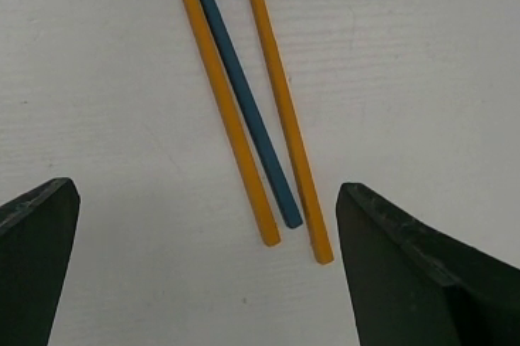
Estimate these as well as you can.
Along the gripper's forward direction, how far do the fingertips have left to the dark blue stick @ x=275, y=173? 55 mm
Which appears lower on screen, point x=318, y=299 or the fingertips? point x=318, y=299
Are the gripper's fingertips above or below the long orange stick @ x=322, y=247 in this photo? above
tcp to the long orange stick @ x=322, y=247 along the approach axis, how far 35 mm
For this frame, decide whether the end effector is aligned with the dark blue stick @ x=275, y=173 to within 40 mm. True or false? false
